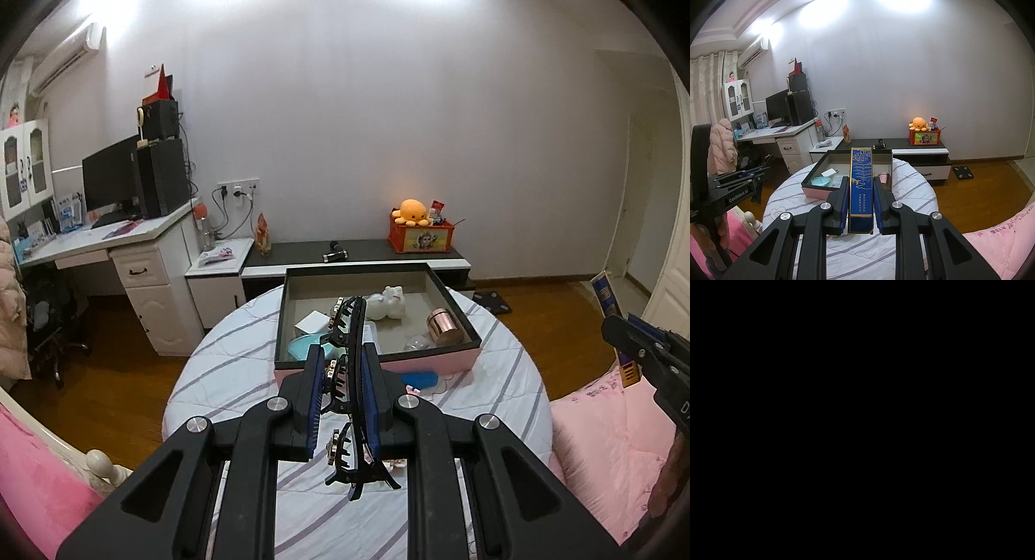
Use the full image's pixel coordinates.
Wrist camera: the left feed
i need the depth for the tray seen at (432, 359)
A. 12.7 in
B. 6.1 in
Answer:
A
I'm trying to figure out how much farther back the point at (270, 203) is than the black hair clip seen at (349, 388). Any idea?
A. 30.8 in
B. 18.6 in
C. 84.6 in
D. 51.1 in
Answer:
D
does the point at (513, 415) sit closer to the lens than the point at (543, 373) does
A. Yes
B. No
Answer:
A
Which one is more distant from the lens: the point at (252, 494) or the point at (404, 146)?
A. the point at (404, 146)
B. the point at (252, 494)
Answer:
A
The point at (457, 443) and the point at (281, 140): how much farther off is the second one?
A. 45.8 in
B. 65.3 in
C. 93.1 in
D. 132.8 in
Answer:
A
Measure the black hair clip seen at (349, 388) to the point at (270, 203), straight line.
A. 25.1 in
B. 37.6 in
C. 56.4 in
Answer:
C
